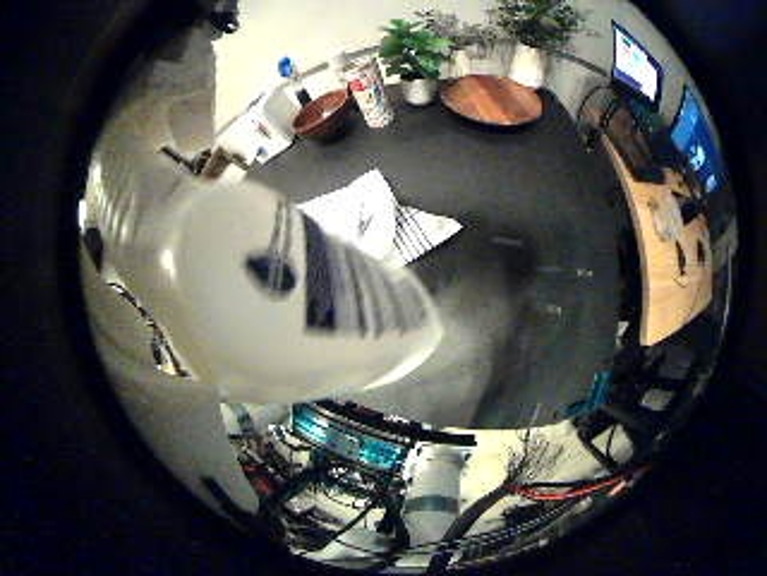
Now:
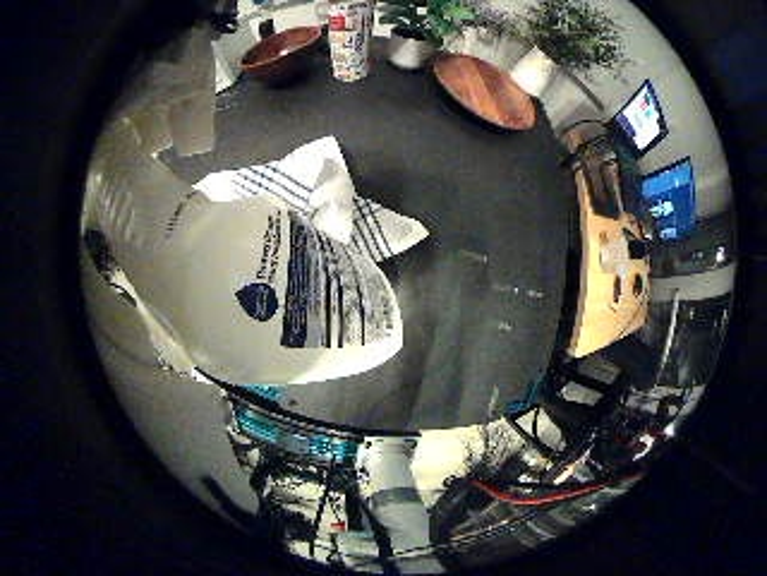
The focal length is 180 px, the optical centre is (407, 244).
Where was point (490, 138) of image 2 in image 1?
[507, 138]
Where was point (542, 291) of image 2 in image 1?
[592, 269]
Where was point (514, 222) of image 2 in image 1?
[546, 206]
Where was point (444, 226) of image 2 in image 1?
[482, 222]
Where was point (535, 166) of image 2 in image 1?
[557, 151]
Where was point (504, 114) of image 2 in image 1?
[510, 113]
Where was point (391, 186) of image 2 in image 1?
[431, 198]
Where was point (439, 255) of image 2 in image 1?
[478, 246]
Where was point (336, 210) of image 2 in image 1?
[382, 219]
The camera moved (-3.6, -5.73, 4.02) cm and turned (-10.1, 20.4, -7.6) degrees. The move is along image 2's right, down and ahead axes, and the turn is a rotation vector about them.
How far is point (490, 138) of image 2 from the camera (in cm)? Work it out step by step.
Same point in image 1: (507, 138)
Lens distortion: too large to triangulate
Estimated depth ~ 31.6 cm
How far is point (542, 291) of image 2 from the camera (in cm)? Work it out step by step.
Same point in image 1: (592, 269)
Lens distortion: too large to triangulate
Estimated depth ~ 29.6 cm
